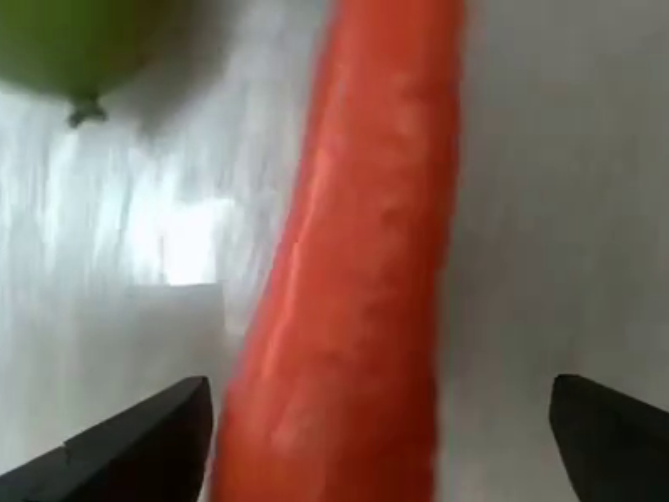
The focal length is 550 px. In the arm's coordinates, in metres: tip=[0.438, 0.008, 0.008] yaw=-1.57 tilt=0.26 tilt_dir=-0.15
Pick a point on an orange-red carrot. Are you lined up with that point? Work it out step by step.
Orange-red carrot: pixel (351, 287)
Going straight down, the gripper lands at: (380, 403)
Error right in the image ~ -0.007 m
Error up in the image ~ 0.024 m
Image right, in the arm's axes = (cos(yaw), sin(yaw)) = (cos(-1.57), sin(-1.57)) = (0.001, -1.000)
Image up, in the arm's axes = (-sin(yaw), cos(yaw)) = (1.000, 0.001)
Move = error right * image right + error up * image up = -0.007 * (0.001, -1.000) + 0.024 * (1.000, 0.001) = (0.024, 0.007) m
New position = tip + move = (0.438, 0.008) + (0.024, 0.007) = (0.462, 0.015) m
Distance to move = sqrt(0.024**2 + 0.007**2) = 0.025 m
Lined up (within 0.02 m)? 0.025 >= 0.02, so no
